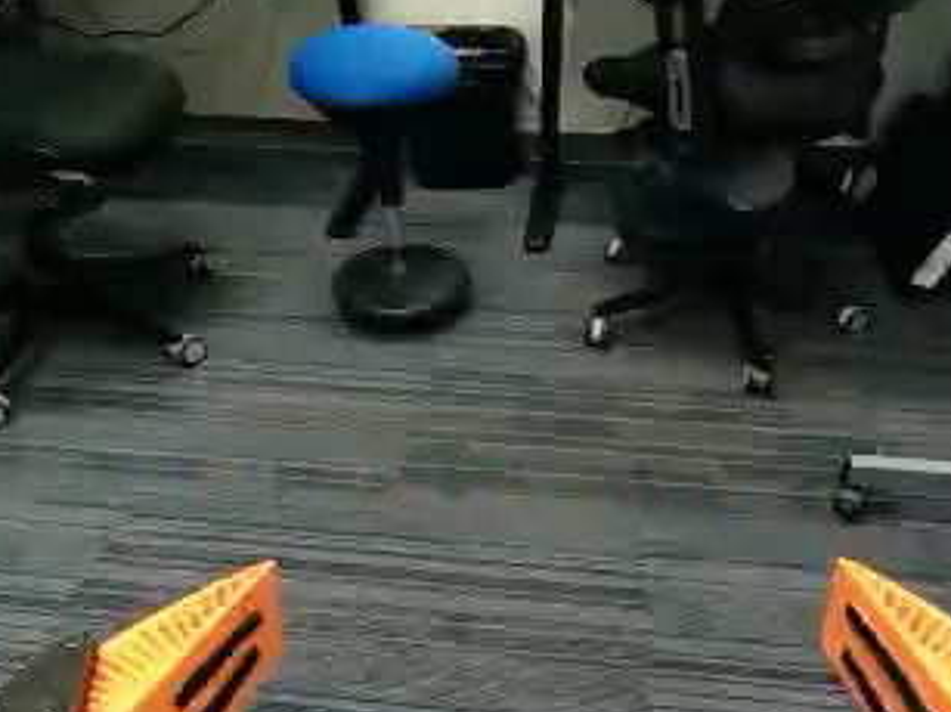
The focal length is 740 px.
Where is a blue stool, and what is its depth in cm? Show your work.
Position in the image: (370, 75)
Opposite edges: (370, 27), (391, 330)
Size in the image = sqrt((391 - 370)^2 + (330 - 27)^2) = 304 px
Real size: about 60.1 cm
Distance = focal length * real size / size in the image = 740 * 60.1 / 304 = 146.3 cm
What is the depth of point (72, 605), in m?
1.160
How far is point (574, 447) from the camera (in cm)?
143.4
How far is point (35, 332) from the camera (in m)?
1.693
